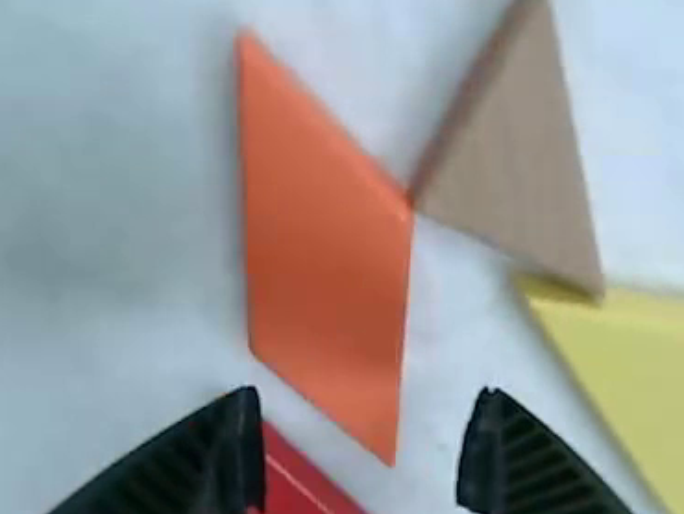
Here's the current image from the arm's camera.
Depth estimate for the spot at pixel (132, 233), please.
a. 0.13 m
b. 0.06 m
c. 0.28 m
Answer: a. 0.13 m
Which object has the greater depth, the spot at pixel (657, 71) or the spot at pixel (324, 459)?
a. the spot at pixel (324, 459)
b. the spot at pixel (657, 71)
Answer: a. the spot at pixel (324, 459)
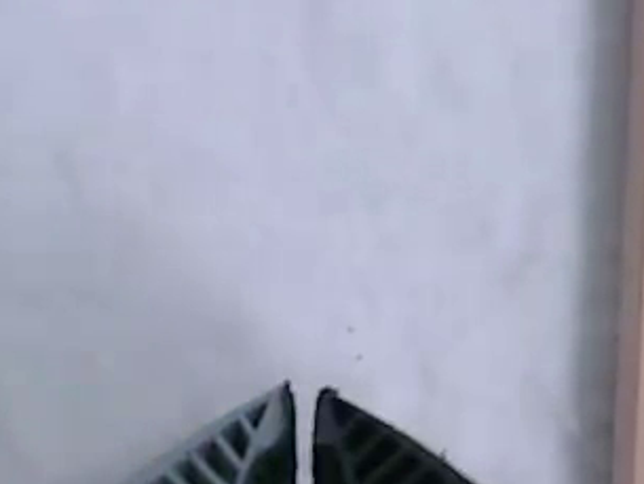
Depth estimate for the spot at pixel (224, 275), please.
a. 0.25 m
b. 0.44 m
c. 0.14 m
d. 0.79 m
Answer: c. 0.14 m
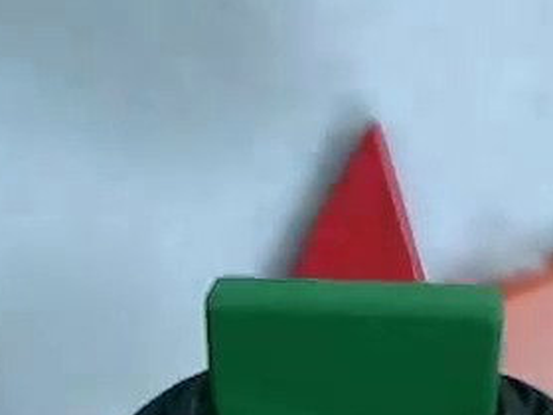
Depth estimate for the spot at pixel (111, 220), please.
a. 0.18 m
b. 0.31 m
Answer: a. 0.18 m
